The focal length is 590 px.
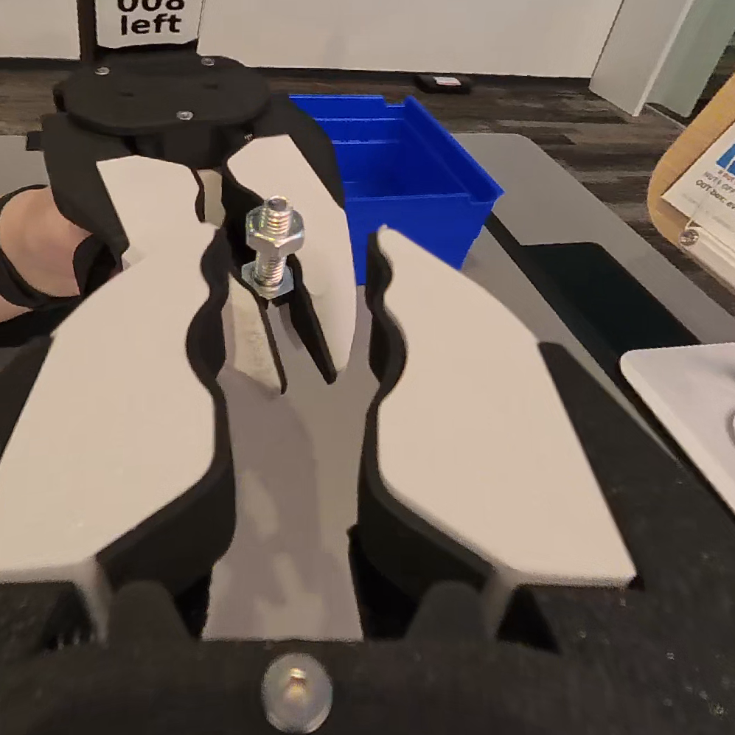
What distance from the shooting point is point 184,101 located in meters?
0.190

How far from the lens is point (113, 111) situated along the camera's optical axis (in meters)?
0.178

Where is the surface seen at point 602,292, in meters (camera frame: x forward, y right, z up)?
(0.610, 0.225, 0.081)

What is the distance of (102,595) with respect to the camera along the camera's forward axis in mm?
64

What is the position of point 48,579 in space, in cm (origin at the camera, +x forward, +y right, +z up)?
(6.1, -3.3, -2.1)

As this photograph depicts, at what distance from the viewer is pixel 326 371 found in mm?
153

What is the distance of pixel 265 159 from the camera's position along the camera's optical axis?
186 millimetres

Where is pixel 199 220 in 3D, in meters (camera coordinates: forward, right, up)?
(0.163, -0.050, 0.043)

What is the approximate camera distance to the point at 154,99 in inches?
7.38

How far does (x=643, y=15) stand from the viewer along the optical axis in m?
3.027

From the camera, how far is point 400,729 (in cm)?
5.2

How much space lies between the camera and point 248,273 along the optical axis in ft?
0.518
